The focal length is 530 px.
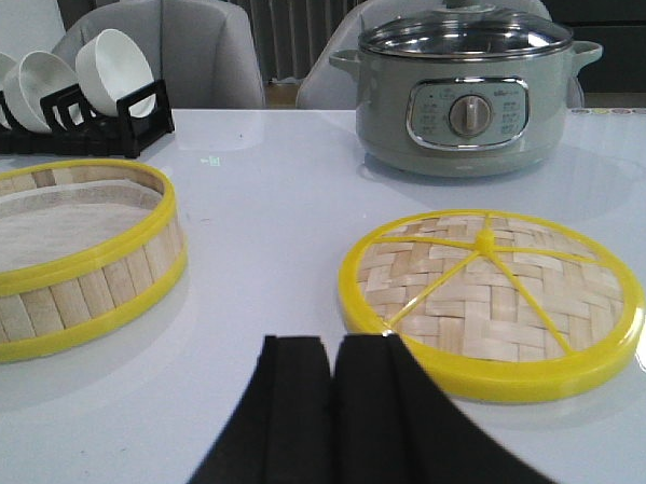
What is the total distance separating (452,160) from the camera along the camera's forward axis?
1.831 feet

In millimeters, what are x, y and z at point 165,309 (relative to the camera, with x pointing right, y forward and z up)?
(-124, 422, -53)

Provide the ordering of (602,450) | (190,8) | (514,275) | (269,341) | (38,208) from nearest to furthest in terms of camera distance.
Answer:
(269,341) < (602,450) < (514,275) < (38,208) < (190,8)

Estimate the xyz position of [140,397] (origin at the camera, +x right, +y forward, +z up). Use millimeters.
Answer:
(-116, 344, -99)

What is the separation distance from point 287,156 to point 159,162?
6.67 inches

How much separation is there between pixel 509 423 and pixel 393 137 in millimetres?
349

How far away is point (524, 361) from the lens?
0.322 m

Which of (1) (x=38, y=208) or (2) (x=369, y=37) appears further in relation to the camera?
(2) (x=369, y=37)

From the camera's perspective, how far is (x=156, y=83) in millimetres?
758

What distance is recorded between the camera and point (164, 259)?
0.431 metres

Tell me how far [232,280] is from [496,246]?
21.6 centimetres

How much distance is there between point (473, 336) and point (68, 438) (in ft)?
0.826

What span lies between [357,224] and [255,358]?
0.669ft

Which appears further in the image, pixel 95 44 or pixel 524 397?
pixel 95 44

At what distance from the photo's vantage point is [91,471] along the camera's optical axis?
0.298m

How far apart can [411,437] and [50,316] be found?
0.354 m

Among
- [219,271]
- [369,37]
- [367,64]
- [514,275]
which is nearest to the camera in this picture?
[514,275]

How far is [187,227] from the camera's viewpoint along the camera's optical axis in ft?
1.769

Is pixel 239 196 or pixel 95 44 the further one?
pixel 95 44

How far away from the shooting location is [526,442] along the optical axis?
0.298 m

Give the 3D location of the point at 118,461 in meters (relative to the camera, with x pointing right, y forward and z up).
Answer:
(-0.114, 0.302, -0.123)

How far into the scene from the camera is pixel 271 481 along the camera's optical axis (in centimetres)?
7.5

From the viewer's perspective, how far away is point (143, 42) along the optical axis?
3.417 feet
